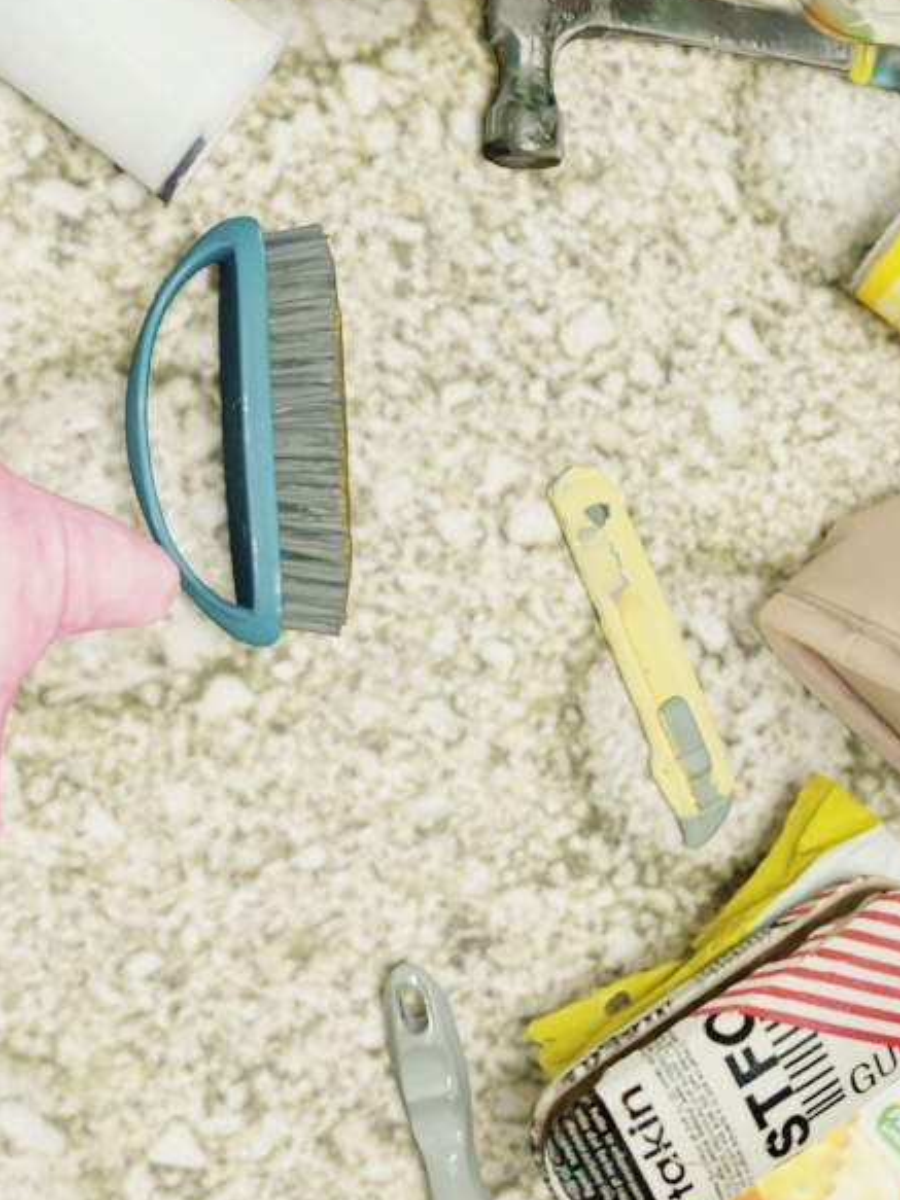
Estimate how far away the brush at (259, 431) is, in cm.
63.1
